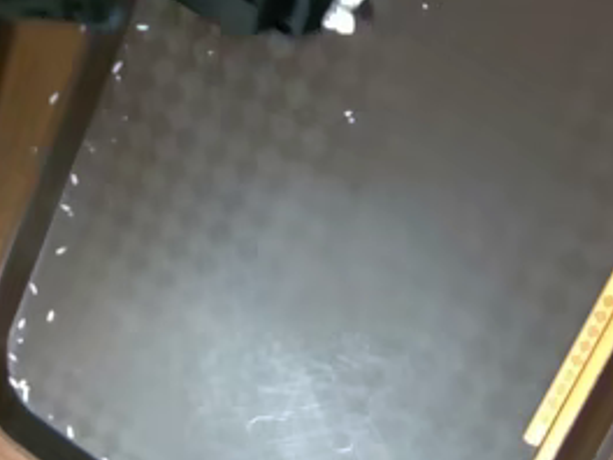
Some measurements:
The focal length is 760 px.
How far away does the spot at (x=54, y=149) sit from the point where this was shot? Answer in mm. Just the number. 401
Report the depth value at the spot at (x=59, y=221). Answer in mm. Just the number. 408
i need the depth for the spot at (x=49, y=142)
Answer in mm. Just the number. 403
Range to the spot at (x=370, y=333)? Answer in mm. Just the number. 362
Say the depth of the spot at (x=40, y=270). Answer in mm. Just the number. 415
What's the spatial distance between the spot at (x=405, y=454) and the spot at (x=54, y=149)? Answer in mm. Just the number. 237
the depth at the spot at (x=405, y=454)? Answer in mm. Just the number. 363
